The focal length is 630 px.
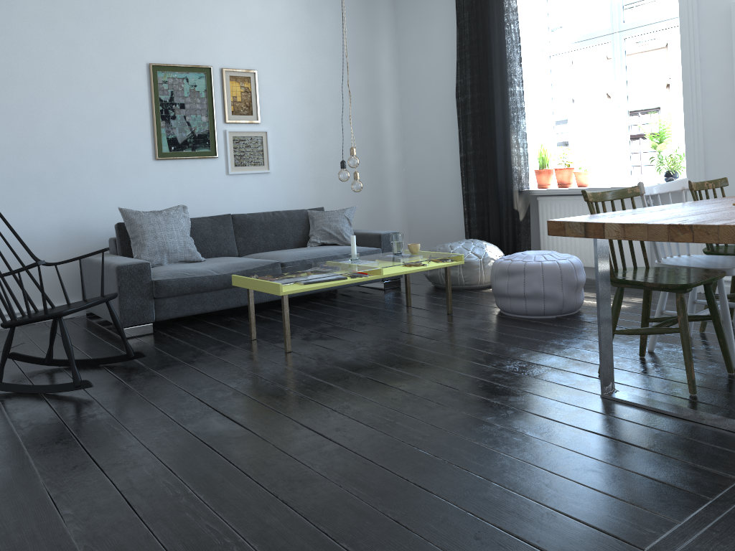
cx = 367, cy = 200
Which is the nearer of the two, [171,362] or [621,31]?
[171,362]

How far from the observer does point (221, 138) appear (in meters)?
5.71

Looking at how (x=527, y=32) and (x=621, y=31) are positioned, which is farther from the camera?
(x=527, y=32)

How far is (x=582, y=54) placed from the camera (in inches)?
224

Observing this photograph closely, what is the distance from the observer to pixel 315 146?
631cm

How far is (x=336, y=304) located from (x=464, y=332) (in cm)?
136

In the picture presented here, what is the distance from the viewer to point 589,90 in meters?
5.64

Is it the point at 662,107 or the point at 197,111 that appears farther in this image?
the point at 197,111

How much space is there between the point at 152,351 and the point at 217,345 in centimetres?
37

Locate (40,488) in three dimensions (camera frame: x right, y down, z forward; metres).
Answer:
(-1.05, 0.92, 2.02)

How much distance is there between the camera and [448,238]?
21.3 feet

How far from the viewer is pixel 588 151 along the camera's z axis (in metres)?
5.69

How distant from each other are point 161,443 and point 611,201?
2.20 meters

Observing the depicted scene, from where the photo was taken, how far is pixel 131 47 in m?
5.24

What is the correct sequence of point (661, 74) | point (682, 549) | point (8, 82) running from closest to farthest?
point (682, 549), point (8, 82), point (661, 74)

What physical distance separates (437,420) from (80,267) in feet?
7.16

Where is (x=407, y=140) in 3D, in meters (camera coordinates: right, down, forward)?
(0.44, -0.66, 6.92)

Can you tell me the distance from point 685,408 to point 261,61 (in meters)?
4.72

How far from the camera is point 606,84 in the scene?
18.1 feet

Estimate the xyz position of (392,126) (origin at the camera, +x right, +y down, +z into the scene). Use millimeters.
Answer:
(279, -804, 6909)

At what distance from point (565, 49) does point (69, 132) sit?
432 cm

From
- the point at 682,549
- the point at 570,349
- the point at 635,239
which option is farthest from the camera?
the point at 570,349

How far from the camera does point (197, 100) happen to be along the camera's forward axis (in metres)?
5.57
